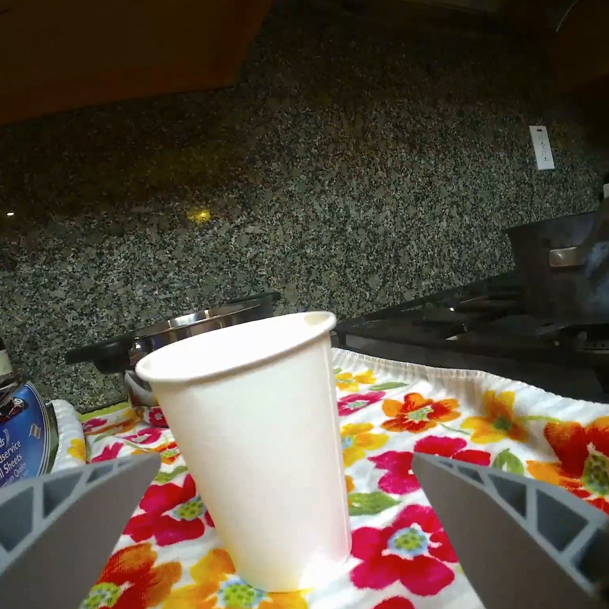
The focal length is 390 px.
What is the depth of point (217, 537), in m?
0.209
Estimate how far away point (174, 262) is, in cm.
60.4
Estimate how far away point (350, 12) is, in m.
0.642
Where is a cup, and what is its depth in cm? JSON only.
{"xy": [247, 400], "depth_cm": 12.9}
